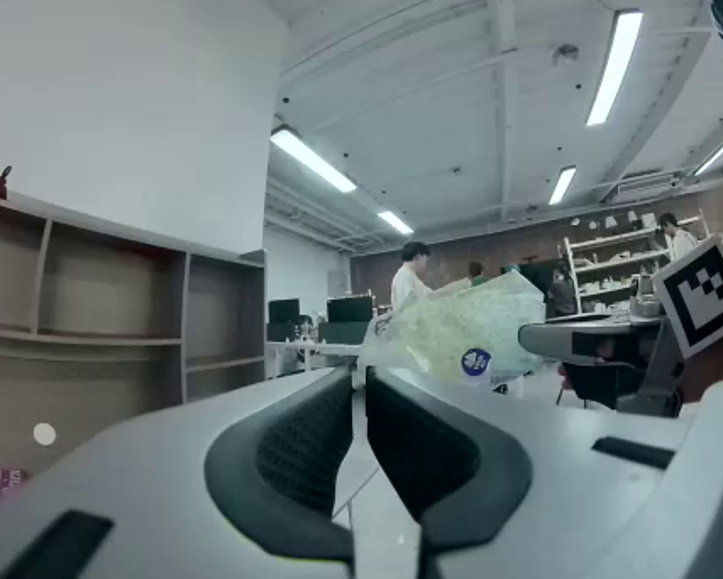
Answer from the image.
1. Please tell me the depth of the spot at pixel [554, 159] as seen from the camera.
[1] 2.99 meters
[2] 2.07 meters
[1]
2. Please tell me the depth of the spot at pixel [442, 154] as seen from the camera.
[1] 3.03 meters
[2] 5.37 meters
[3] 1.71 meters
[1]
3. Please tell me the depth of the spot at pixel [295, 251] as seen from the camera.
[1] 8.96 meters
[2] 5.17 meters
[2]
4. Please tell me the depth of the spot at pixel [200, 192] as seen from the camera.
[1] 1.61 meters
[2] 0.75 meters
[2]
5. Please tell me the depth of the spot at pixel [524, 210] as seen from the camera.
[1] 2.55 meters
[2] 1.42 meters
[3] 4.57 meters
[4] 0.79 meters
[3]
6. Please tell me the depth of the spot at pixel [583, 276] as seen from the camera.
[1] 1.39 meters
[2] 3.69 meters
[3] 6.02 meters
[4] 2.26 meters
[2]
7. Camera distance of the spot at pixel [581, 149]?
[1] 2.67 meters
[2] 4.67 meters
[1]
